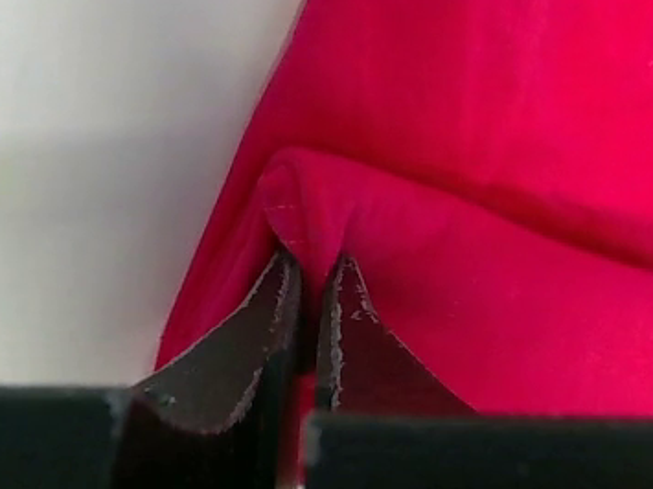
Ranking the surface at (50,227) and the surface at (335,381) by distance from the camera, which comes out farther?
the surface at (50,227)

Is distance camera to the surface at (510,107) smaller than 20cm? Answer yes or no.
yes

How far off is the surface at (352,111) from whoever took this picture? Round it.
15cm

